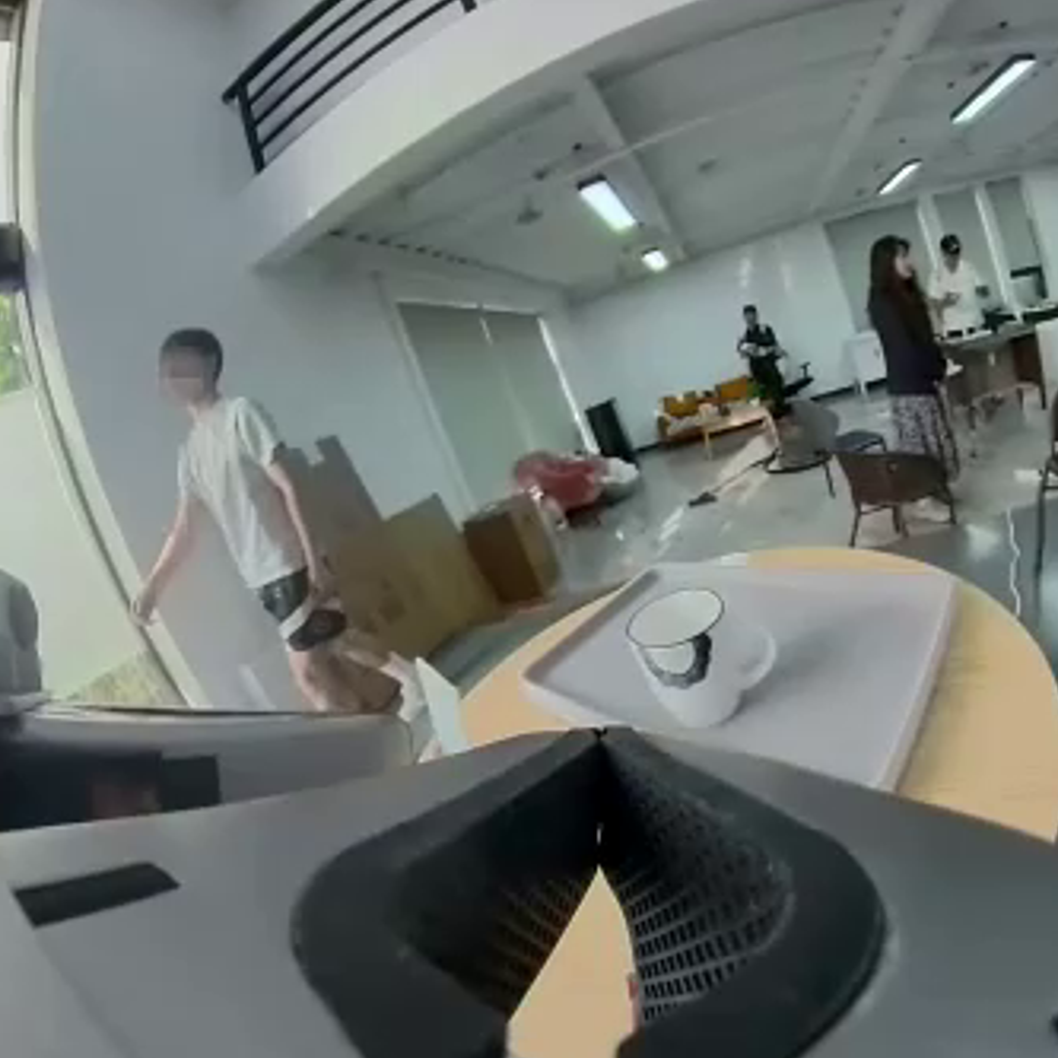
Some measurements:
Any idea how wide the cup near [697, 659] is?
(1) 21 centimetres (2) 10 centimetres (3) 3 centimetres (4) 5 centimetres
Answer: (2) 10 centimetres
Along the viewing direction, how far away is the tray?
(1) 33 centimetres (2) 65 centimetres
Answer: (1) 33 centimetres
